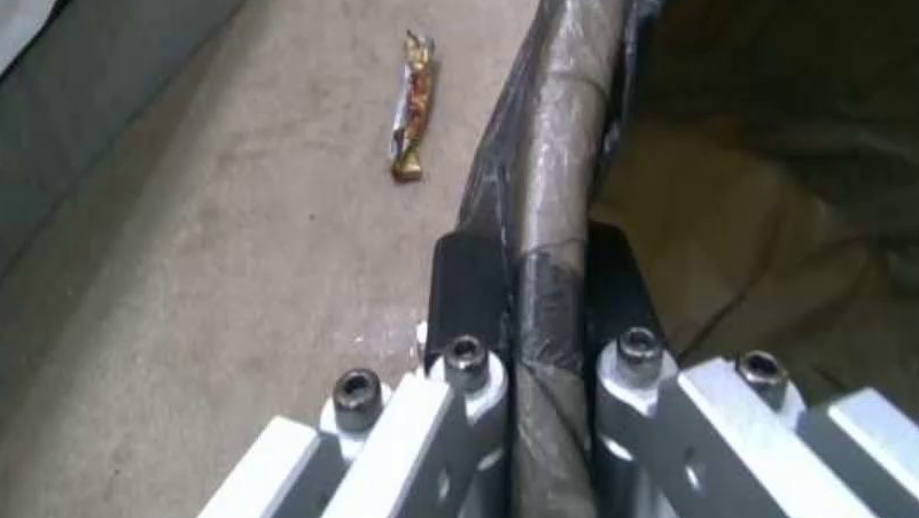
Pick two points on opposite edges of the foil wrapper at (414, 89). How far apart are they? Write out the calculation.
True size ≈ 17.7 cm
Edges: (403, 182), (421, 37)
Size in pixels = √((421 - 403)² + (182 - 37)²) = 146 px
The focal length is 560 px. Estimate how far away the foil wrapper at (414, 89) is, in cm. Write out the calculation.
Distance from the camera = focal length × true size / size in pixels = 560 × 17.7 / 146 = 67.9 cm
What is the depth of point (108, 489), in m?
0.497
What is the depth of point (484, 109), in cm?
72.9
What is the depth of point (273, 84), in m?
0.801
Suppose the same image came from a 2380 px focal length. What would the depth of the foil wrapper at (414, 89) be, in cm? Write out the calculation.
Distance from the camera = focal length × true size / size in pixels = 2380 × 17.7 / 146 = 288.5 cm
